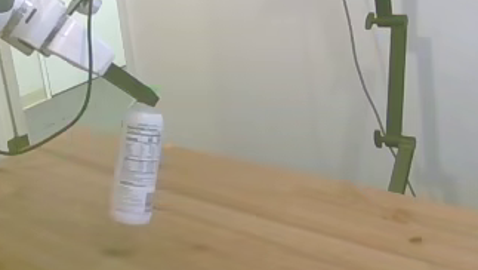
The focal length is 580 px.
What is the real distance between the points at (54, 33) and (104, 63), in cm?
7.1
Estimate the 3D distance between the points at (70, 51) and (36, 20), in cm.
5.9
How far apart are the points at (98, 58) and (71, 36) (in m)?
0.041
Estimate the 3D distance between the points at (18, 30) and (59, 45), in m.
0.073
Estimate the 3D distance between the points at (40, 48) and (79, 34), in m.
0.049
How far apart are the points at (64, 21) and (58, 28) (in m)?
0.011
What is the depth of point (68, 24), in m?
0.700
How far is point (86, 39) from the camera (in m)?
0.699
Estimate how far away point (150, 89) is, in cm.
80.5
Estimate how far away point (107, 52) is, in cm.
70.5
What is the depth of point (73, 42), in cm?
69.7
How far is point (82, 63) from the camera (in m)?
0.699
